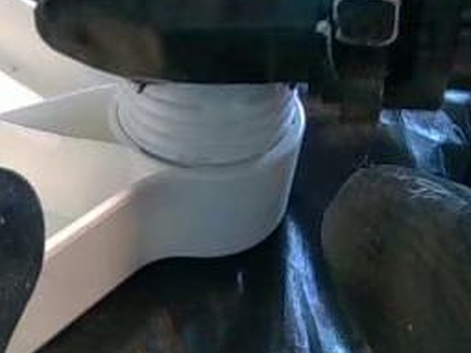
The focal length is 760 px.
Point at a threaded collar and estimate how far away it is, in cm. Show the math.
Location: (205, 119)
Opposite edges: (111, 124), (283, 127)
Span in pixels = √((283 − 111)² + (127 − 124)²) = 172 px
True span ≈ 4.3 cm
Distance from the camera = focal length × true span / span in pixels = 760 × 4.3 / 172 = 19.0 cm
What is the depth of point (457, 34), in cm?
14.5
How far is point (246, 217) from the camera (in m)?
0.193
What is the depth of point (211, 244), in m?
0.195
